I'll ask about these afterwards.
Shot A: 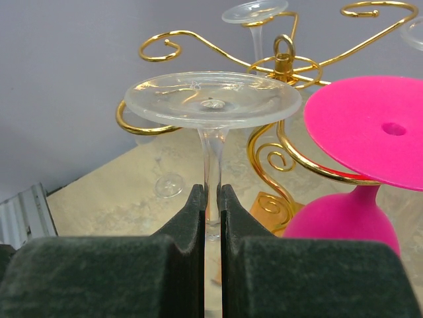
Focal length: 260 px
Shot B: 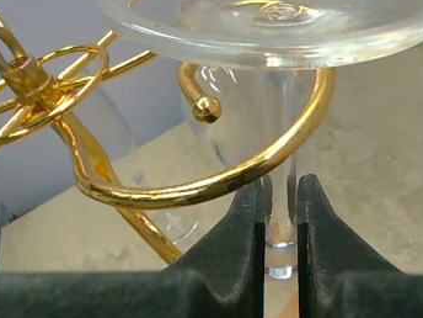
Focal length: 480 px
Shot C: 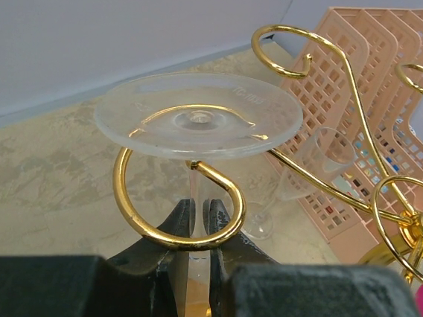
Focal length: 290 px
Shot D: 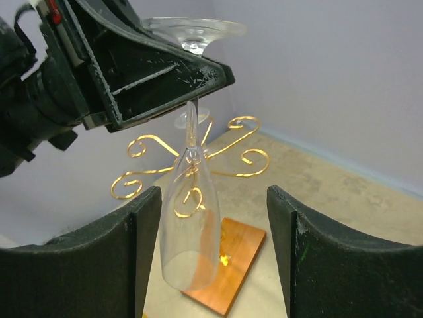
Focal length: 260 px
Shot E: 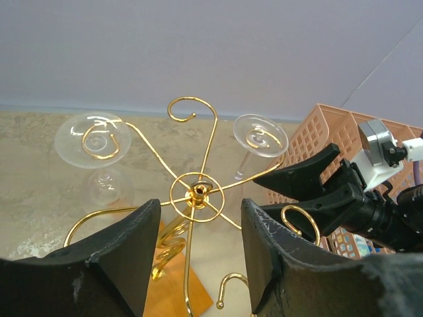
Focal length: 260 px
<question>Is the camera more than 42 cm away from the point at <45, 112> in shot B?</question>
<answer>no</answer>
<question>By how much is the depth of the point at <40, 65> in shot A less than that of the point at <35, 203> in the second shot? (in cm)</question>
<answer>29.7 cm</answer>
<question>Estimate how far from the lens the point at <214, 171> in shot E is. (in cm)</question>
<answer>approximately 68.7 cm</answer>
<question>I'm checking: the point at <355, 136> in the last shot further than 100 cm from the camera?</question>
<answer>no</answer>
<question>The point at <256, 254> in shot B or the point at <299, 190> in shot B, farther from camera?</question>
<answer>the point at <299, 190> in shot B</answer>
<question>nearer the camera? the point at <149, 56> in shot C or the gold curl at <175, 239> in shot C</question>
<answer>the gold curl at <175, 239> in shot C</answer>
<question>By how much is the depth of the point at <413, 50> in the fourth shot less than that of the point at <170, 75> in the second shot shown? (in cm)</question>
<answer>21.8 cm</answer>
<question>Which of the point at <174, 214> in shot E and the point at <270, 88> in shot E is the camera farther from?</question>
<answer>the point at <270, 88> in shot E</answer>
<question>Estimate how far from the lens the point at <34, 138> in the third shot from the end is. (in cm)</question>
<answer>approximately 43.8 cm</answer>
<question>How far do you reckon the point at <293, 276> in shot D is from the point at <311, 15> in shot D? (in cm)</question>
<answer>approximately 67.6 cm</answer>
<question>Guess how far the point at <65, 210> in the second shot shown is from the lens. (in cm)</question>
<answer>approximately 70.3 cm</answer>
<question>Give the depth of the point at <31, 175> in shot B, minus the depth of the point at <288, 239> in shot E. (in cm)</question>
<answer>68.3 cm</answer>
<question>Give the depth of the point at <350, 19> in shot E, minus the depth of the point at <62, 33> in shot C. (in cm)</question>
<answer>22.7 cm</answer>
